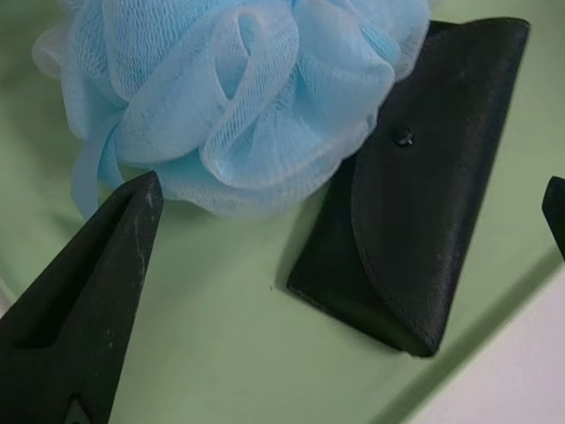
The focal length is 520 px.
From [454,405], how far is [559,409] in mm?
64

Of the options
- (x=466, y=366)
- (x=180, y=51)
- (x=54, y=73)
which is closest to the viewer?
(x=180, y=51)

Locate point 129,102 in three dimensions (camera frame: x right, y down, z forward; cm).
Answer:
(-4.9, -3.6, 16.9)

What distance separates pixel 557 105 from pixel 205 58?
0.789 ft

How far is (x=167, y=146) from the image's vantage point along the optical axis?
0.549 feet

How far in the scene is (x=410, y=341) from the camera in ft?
0.725

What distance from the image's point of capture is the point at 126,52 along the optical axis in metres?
0.162

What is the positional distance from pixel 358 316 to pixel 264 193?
85 millimetres

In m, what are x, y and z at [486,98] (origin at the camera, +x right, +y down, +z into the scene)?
(0.097, -0.054, 0.239)

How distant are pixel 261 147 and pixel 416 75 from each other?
11.0 cm

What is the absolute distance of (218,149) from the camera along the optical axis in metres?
0.166

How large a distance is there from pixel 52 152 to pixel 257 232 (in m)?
0.098

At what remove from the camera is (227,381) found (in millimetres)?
232

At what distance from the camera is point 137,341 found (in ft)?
0.745

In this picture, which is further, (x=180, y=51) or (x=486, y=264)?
(x=486, y=264)

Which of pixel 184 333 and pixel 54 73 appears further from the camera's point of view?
pixel 184 333

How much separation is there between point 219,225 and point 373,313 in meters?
0.081

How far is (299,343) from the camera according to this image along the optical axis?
24.2 cm

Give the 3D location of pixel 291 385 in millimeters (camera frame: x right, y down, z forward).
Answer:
(4, 80, 238)

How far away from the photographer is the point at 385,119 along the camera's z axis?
23.7 cm

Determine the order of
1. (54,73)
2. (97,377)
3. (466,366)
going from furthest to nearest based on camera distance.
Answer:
(466,366) → (54,73) → (97,377)

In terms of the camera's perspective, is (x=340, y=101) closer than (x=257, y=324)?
Yes

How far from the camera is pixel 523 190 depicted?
11.21 inches
